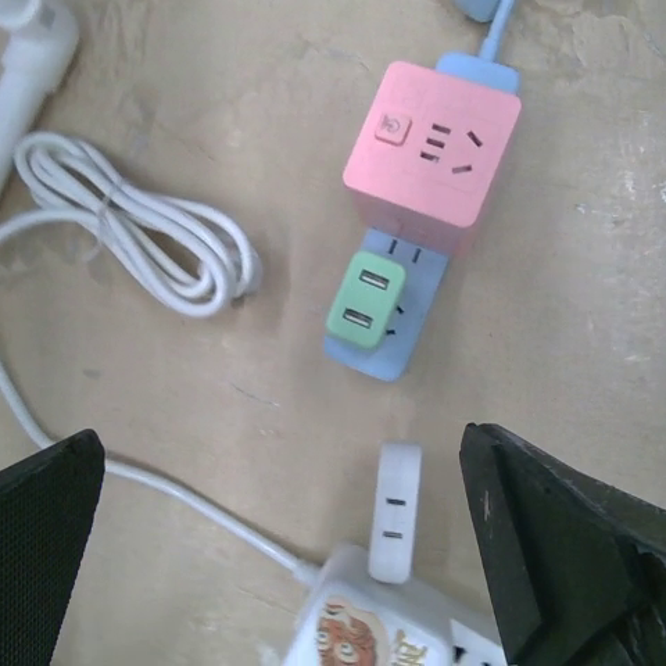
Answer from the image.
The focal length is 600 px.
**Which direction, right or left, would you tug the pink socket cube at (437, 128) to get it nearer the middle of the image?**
left

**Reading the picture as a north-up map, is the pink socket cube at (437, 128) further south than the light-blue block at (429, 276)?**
no

